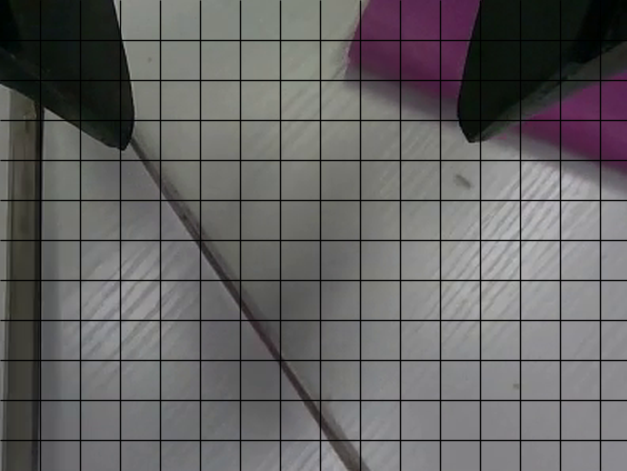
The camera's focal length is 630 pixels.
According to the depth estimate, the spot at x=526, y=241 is 21 centimeters from the camera.
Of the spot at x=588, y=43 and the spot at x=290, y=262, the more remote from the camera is the spot at x=290, y=262.
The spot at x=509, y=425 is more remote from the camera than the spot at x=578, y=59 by 10 centimeters.
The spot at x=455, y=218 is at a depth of 21 centimeters.
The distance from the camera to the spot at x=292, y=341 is 20 centimeters.
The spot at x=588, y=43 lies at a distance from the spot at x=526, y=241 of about 13 centimeters.
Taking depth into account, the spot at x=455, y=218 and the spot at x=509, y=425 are 7 centimeters apart.
